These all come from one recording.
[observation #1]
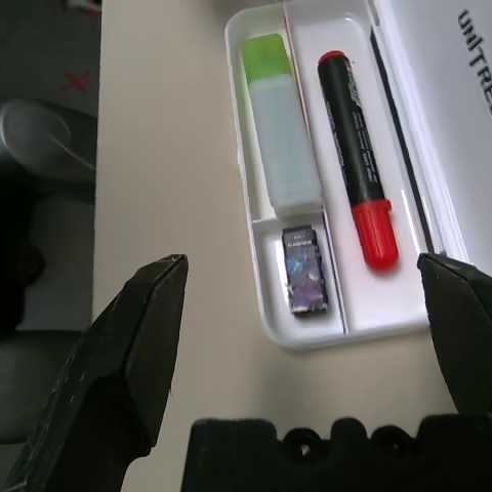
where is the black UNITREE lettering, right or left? Right.
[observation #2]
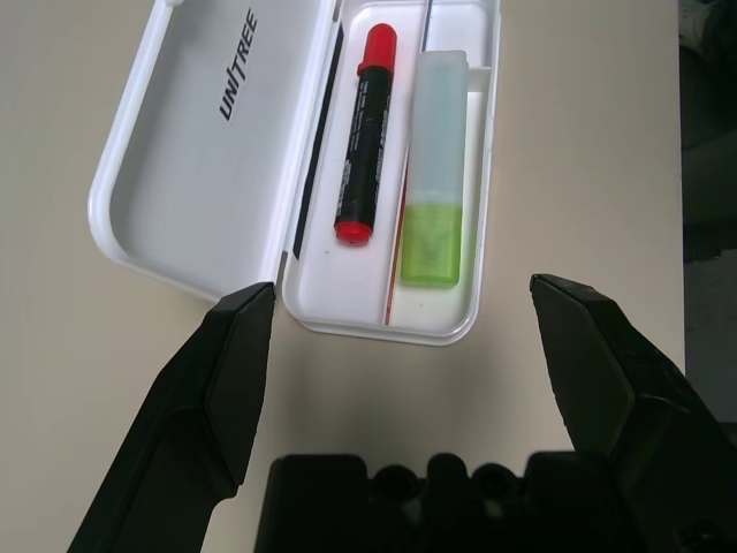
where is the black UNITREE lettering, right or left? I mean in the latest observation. Left.
